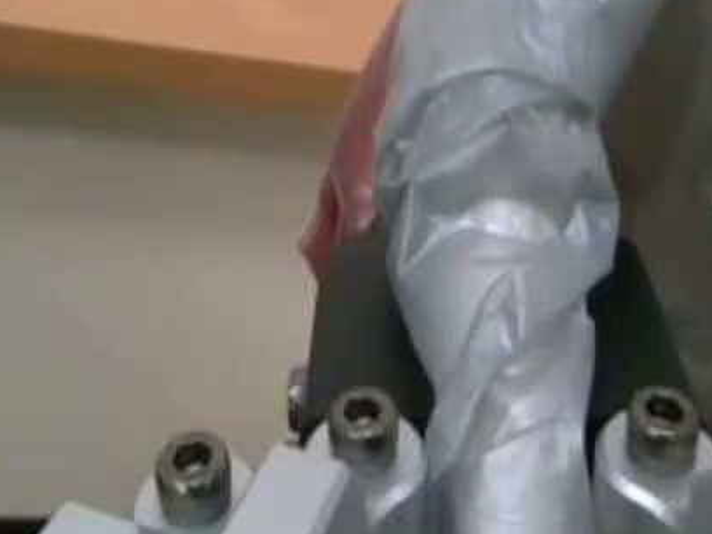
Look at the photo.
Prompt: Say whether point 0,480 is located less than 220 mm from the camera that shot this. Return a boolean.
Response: false

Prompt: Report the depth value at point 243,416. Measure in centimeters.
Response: about 35 cm

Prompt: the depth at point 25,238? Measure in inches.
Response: about 12 in

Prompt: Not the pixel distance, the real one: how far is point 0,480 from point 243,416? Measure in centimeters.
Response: about 9 cm

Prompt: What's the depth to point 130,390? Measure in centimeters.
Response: about 34 cm

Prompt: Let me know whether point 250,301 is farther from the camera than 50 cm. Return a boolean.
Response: false

